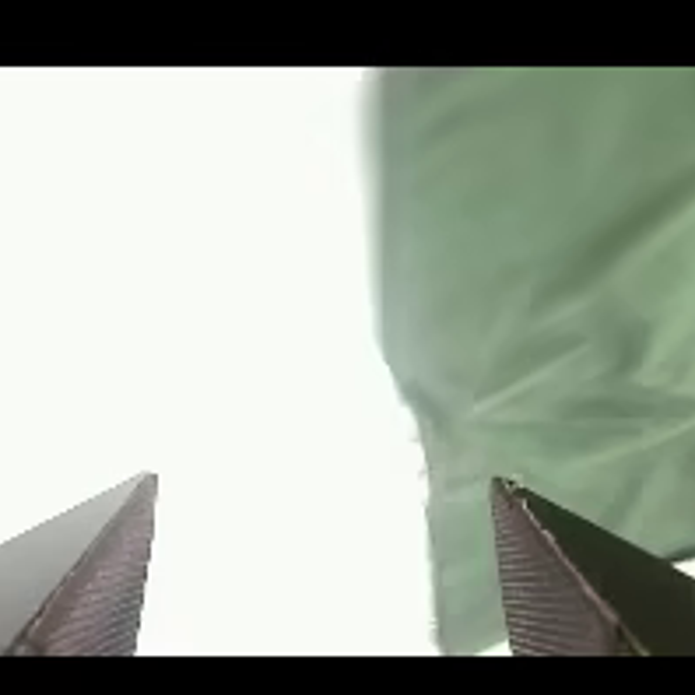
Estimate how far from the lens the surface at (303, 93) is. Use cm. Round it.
Roughly 21 centimetres
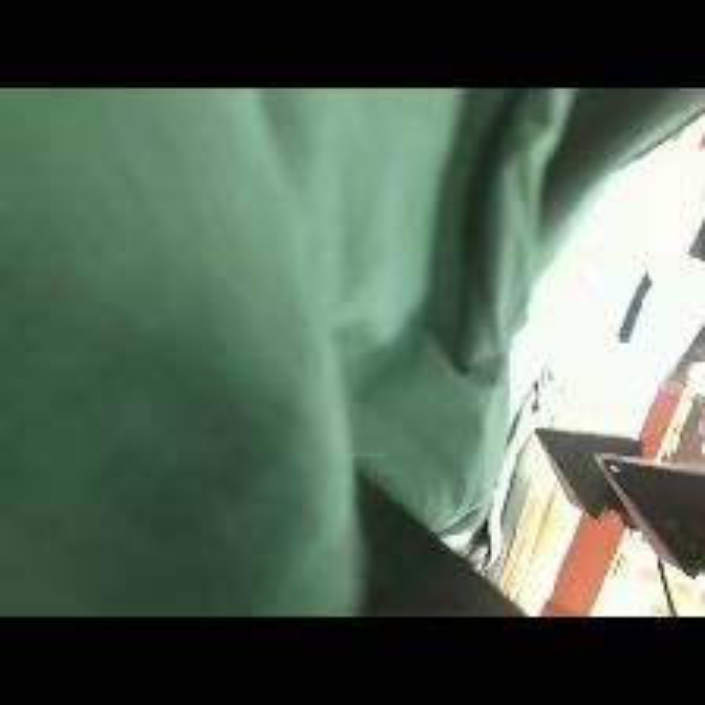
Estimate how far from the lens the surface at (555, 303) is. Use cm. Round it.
Roughly 55 centimetres
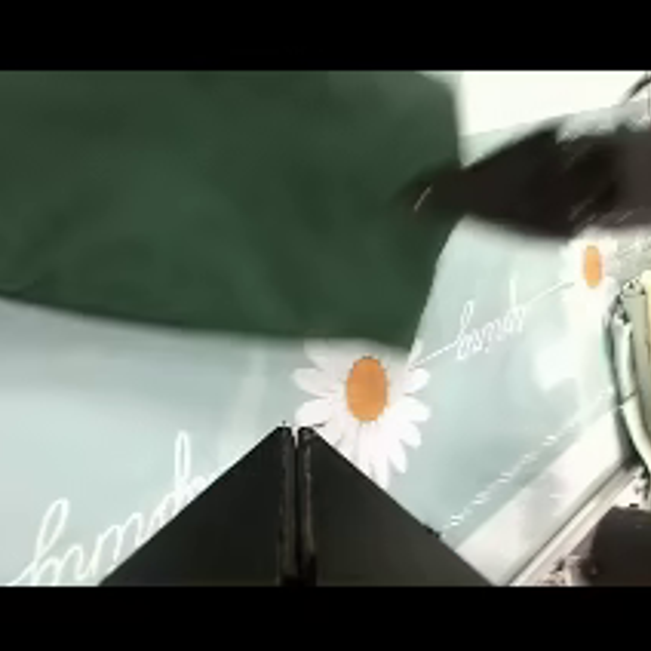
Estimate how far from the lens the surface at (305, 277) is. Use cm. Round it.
Roughly 40 centimetres
